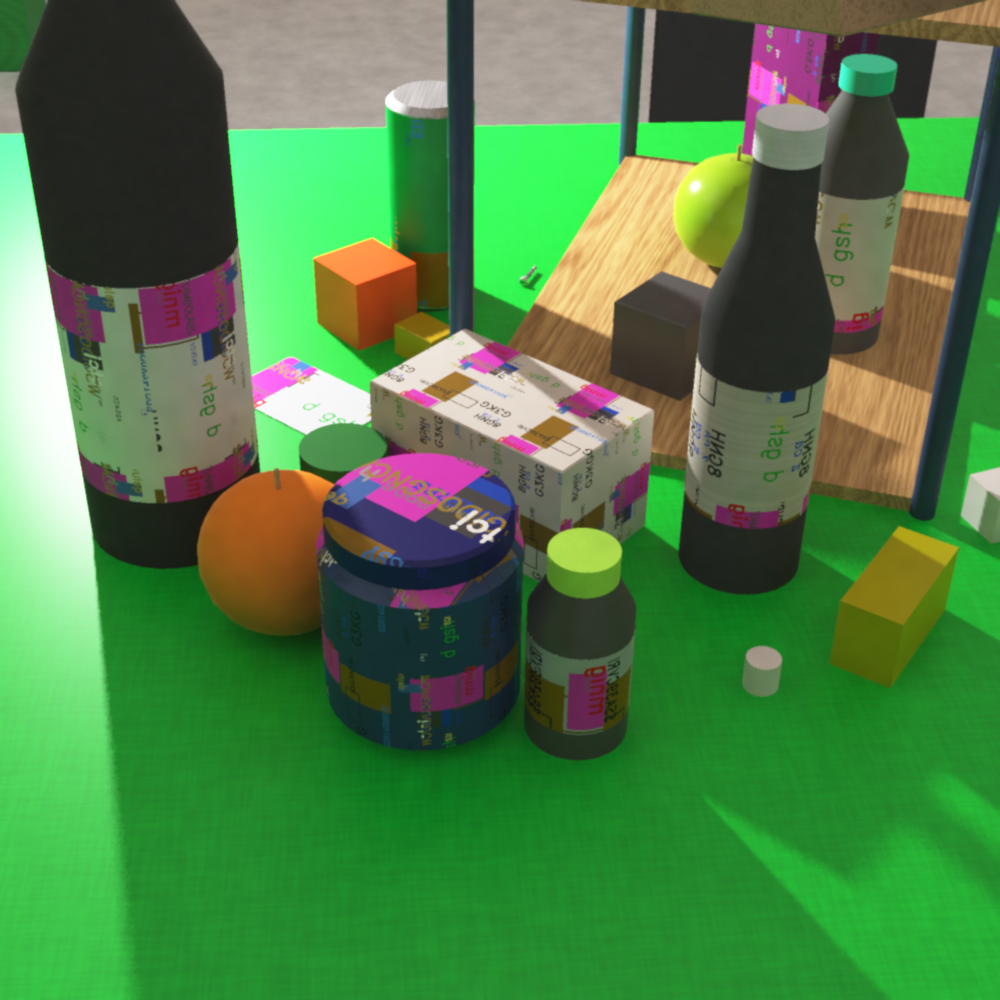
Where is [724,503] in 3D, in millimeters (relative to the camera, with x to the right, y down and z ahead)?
(105, 2, 738)

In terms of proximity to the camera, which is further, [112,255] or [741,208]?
[741,208]

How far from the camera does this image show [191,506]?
2.491 ft

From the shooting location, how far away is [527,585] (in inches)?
30.29

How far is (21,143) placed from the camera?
1207 millimetres

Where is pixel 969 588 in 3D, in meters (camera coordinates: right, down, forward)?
(0.230, 0.043, 0.771)

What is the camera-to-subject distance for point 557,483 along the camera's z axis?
73.0cm

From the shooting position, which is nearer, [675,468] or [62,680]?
[62,680]

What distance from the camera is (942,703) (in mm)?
703

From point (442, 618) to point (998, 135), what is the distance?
32.8 centimetres

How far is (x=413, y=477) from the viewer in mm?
662

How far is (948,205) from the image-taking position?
1113 millimetres

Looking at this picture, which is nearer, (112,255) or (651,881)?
(651,881)

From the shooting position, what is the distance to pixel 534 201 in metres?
1.131

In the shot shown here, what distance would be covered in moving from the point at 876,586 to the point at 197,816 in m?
0.315

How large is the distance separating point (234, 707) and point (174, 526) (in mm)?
111

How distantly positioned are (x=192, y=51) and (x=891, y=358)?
18.38 inches
